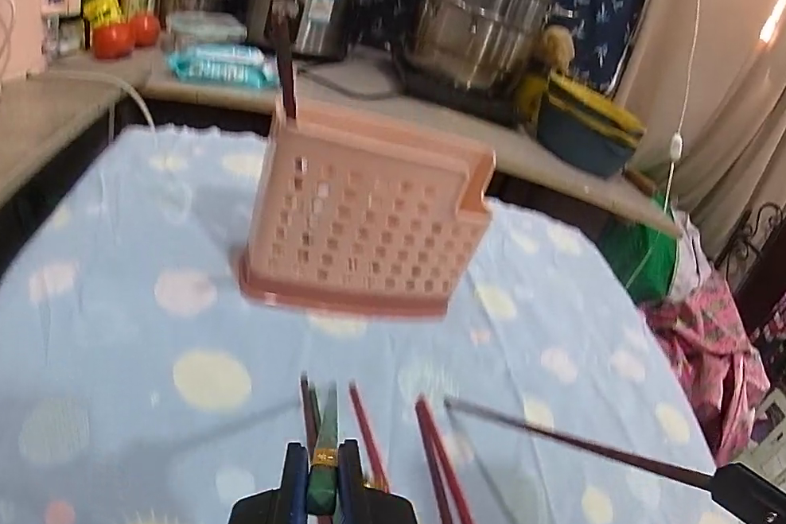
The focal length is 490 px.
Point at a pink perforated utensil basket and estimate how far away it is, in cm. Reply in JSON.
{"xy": [369, 227], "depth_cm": 34.7}
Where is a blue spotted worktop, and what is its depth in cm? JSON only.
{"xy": [99, 449], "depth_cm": 26.1}
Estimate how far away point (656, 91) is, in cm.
97.1
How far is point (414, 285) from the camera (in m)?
0.40
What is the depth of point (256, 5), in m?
0.84
